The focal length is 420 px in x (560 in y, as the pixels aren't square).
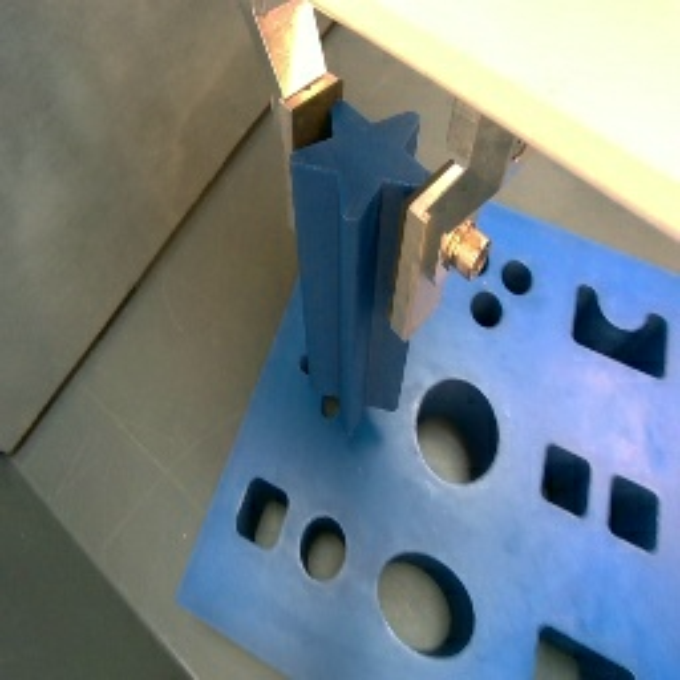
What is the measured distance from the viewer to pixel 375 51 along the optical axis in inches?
15.39

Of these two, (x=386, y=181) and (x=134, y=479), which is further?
(x=134, y=479)

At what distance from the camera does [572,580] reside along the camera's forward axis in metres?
0.193

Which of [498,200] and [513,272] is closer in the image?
[513,272]

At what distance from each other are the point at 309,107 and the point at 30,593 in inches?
8.49

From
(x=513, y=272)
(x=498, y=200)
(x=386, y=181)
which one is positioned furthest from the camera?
(x=498, y=200)

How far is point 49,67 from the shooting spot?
0.871ft

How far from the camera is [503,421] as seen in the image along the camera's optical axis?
0.720 feet

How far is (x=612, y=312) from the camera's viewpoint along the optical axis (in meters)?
0.239

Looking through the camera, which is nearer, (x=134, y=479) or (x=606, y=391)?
(x=606, y=391)

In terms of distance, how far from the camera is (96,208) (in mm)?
288

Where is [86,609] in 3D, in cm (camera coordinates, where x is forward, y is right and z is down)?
(21.7, -13.0, 10.6)

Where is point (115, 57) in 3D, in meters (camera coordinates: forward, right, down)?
(0.288, -0.151, -0.150)

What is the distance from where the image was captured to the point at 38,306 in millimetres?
271

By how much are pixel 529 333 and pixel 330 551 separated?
14.9 cm

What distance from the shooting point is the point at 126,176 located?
29.8 centimetres

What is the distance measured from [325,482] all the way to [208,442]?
98 mm

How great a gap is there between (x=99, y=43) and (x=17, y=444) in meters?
0.210

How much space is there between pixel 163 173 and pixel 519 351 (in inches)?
10.48

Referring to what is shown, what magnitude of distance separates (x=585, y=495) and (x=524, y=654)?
6.8 cm

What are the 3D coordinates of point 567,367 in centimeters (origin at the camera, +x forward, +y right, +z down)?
(22.8, 13.0, 1.0)

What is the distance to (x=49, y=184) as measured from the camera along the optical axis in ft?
0.885

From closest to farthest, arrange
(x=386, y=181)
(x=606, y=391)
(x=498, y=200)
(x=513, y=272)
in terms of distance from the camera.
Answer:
1. (x=386, y=181)
2. (x=606, y=391)
3. (x=513, y=272)
4. (x=498, y=200)
